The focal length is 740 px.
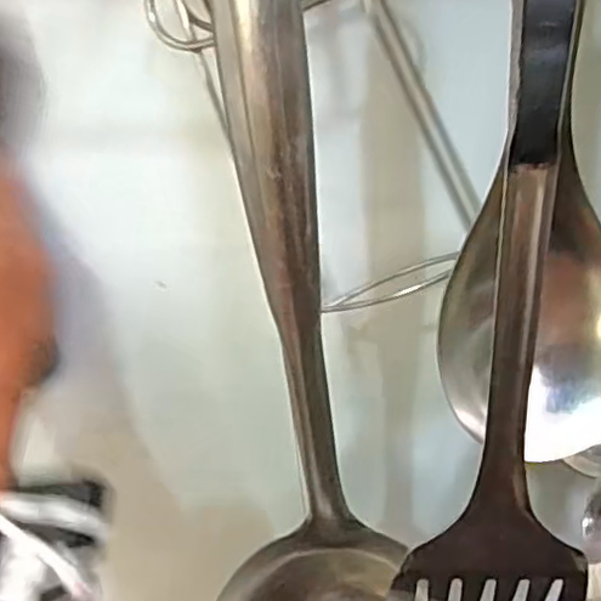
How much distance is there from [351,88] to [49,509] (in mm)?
203

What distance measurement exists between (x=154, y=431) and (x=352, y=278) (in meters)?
0.152

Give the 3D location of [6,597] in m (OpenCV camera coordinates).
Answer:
(-0.098, 0.103, 0.279)

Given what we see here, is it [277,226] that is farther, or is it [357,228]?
[357,228]

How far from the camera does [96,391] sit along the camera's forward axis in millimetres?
433

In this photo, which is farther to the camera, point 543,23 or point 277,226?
point 277,226

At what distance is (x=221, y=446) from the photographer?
434 mm

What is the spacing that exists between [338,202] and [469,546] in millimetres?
165

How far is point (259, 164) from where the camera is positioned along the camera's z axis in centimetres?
22.7

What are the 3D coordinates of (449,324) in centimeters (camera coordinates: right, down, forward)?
(4.9, 0.8, 23.8)

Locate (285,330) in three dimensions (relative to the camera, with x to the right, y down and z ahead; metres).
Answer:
(-0.004, 0.011, 0.263)

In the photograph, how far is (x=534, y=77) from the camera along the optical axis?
186mm

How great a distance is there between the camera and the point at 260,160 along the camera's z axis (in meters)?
0.226

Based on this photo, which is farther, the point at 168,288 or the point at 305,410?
the point at 168,288

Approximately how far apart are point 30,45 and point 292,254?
177 millimetres

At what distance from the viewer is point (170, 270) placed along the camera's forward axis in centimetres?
38.6

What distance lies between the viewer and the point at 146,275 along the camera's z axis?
38.6cm

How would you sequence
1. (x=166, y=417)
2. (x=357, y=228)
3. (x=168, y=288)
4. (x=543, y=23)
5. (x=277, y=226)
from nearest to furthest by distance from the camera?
(x=543, y=23), (x=277, y=226), (x=357, y=228), (x=168, y=288), (x=166, y=417)

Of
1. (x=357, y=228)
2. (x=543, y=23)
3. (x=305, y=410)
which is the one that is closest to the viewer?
(x=543, y=23)

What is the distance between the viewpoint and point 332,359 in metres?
0.383

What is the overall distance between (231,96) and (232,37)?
1.7cm

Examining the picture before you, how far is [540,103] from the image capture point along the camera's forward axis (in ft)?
0.616

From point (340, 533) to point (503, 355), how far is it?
0.144 m
